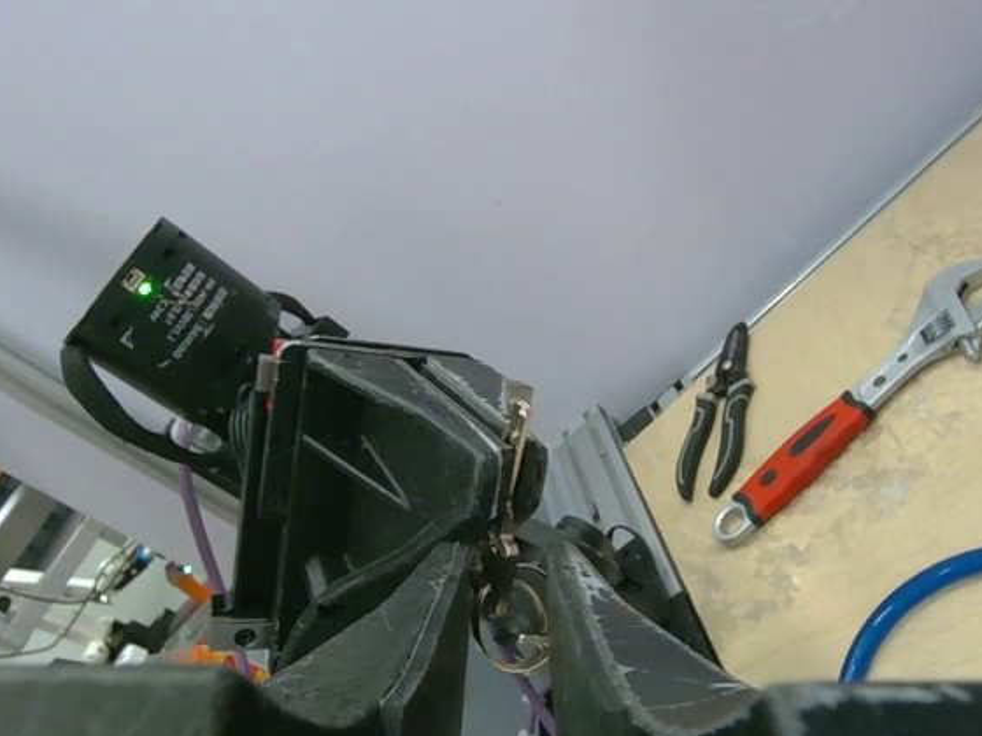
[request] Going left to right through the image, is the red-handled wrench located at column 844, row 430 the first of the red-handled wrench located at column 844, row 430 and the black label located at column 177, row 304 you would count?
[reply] no
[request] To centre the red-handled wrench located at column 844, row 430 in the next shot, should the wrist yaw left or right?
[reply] right
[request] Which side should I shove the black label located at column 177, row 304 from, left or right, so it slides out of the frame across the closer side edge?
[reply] right
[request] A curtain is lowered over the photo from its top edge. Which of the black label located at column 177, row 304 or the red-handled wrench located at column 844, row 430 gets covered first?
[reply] the black label
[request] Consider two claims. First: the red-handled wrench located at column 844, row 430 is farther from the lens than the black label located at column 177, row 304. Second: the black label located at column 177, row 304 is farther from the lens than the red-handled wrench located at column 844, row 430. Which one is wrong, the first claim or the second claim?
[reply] the second claim
